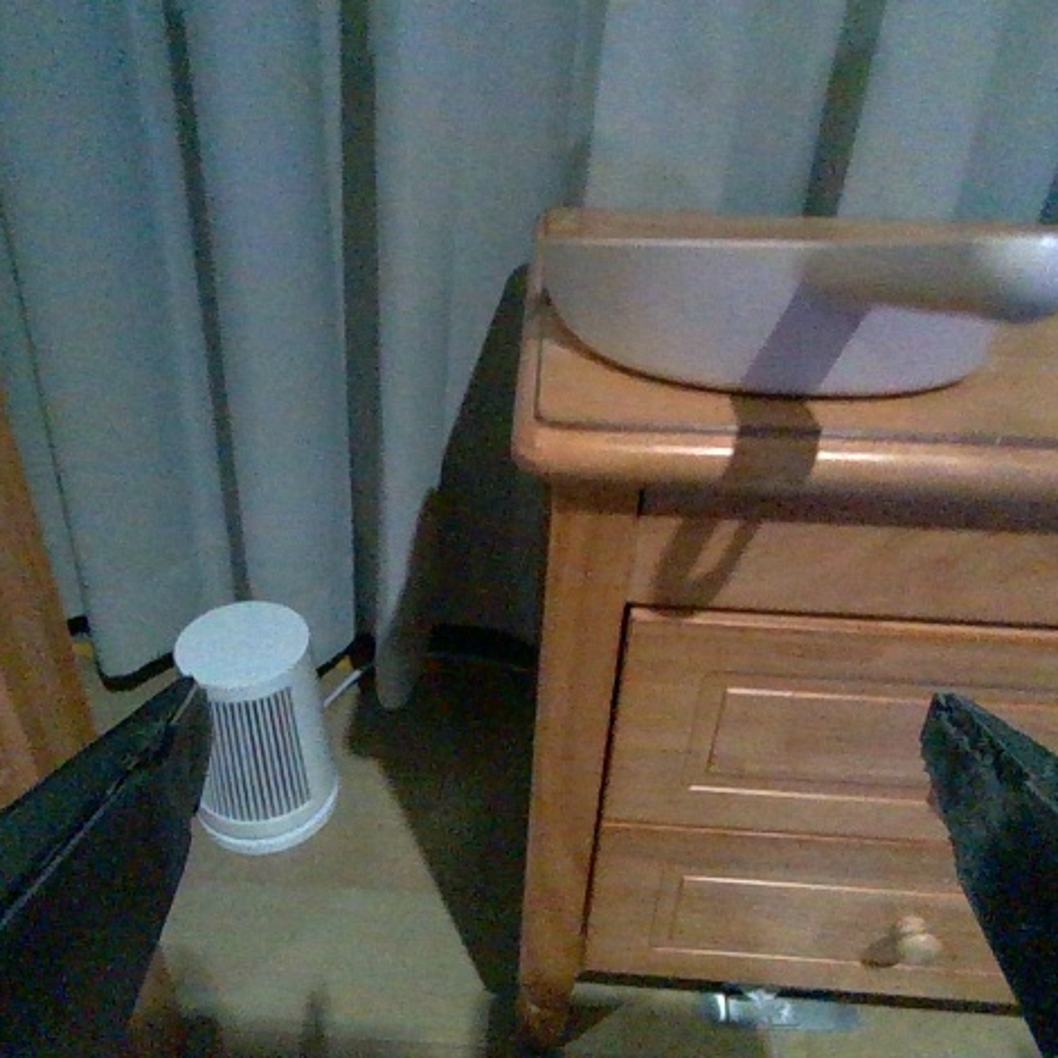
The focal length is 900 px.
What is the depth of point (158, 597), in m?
0.872
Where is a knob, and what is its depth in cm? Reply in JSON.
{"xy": [912, 946], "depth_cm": 51.6}
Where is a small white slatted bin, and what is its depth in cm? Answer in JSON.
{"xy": [259, 723], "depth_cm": 72.2}
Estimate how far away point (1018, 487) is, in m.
0.342
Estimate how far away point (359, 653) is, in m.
1.001
